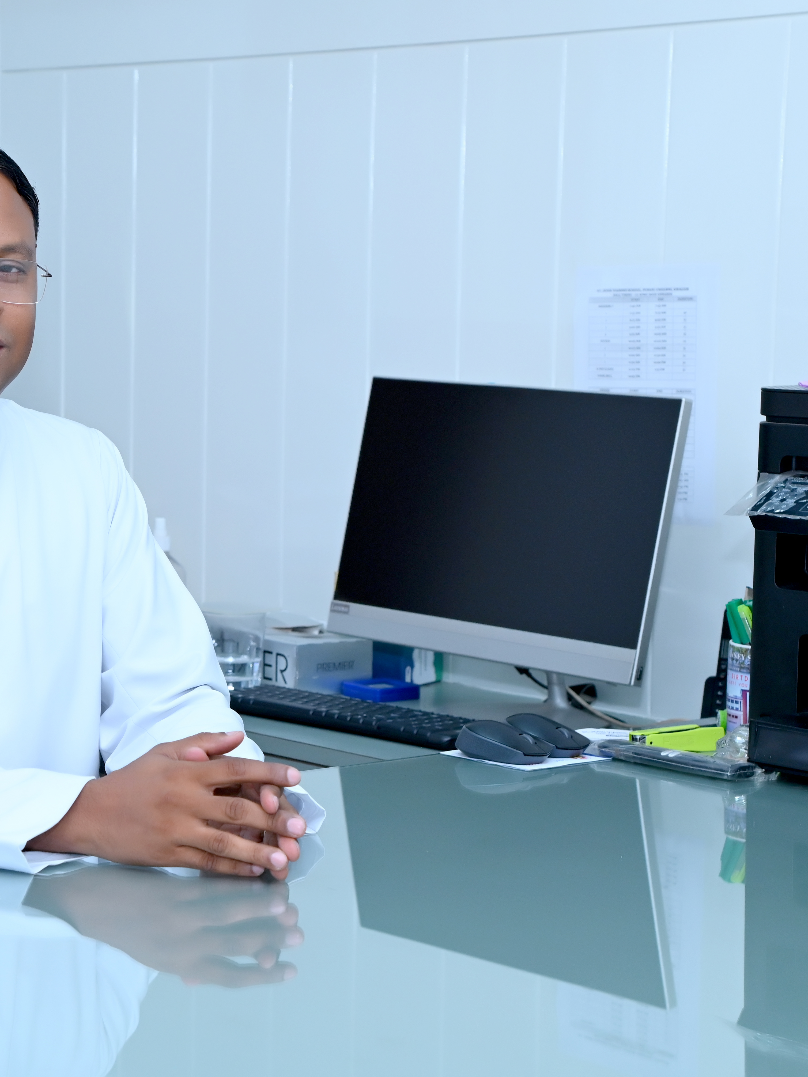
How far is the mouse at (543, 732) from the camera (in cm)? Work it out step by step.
Endpoints: (507, 717), (582, 752)
Actual size ≈ 8.1 cm
Apparent size = √((582 − 507)² + (752 − 717)²) = 83 px
Focal length ≈ 3140 px
Depth = focal length × actual size / apparent size = 3140 × 8.1 / 83 = 306.4 cm
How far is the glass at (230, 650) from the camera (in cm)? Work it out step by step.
Endpoints: (233, 606), (233, 688)
Actual size ≈ 10.0 cm
Apparent size = 688 − 606 = 82 px
Depth = focal length × actual size / apparent size = 3140 × 10.0 / 82 = 382.9 cm
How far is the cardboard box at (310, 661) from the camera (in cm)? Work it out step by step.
Endpoints: (262, 659), (371, 665)
Actual size ≈ 13.7 cm
Apparent size = √((371 − 262)² + (665 − 659)²) = 109 px
Depth = focal length × actual size / apparent size = 3140 × 13.7 / 109 = 394.7 cm
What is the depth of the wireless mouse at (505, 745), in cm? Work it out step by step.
Endpoints: (458, 734), (551, 752)
Actual size ≈ 9.1 cm
Apparent size = √((551 − 458)² + (752 − 734)²) = 95 px
Depth = focal length × actual size / apparent size = 3140 × 9.1 / 95 = 300.8 cm
